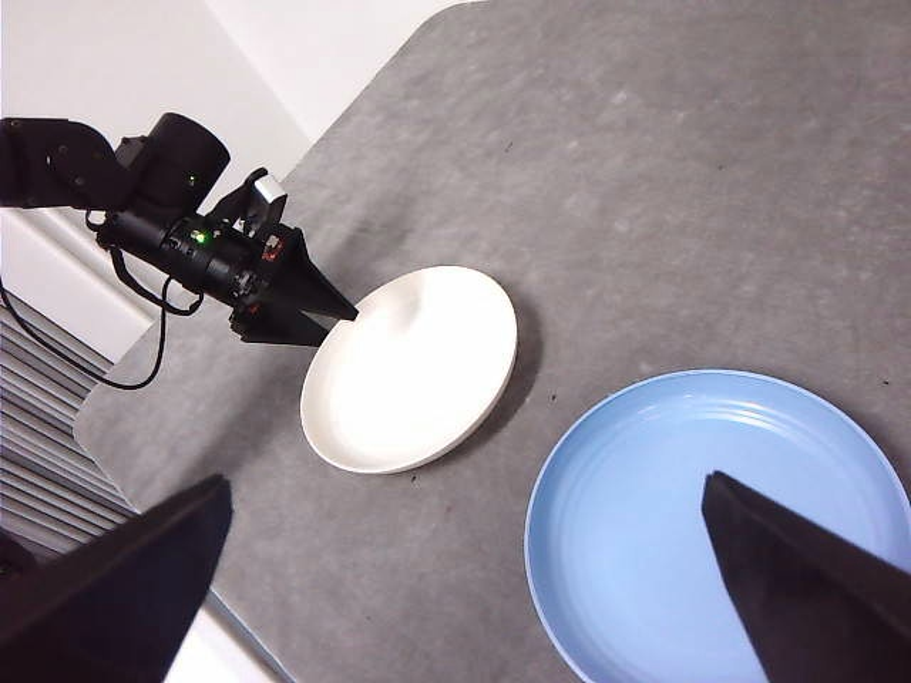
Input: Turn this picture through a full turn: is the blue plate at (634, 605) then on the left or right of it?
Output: right
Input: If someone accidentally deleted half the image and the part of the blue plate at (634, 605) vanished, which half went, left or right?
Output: right
